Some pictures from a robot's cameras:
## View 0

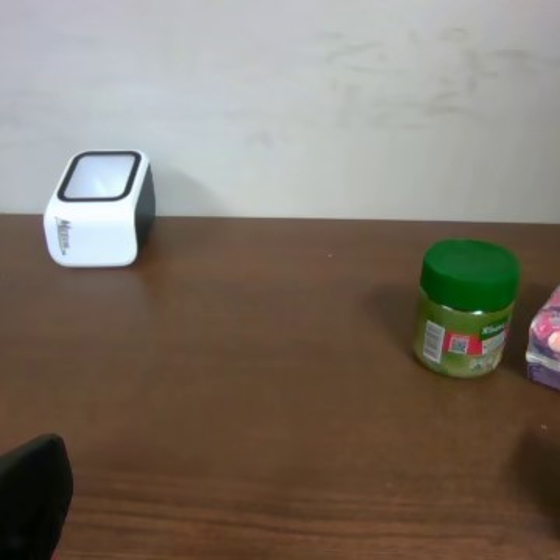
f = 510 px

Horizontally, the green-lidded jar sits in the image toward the right.
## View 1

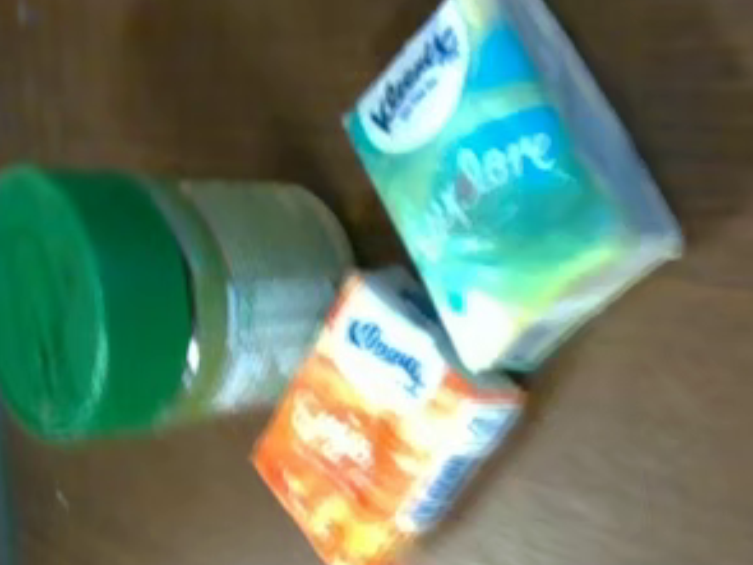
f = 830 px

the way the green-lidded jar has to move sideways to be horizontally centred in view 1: right.
